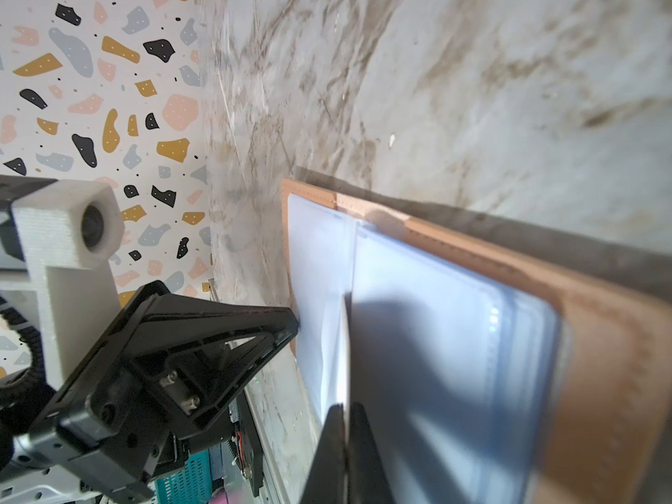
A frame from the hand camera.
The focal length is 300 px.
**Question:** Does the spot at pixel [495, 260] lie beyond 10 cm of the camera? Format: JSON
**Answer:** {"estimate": false}

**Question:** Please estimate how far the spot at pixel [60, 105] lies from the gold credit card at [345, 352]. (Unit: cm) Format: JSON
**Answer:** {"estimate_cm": 62.5}

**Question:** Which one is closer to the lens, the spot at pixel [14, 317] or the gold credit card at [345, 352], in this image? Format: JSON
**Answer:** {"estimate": "gold credit card at [345, 352]"}

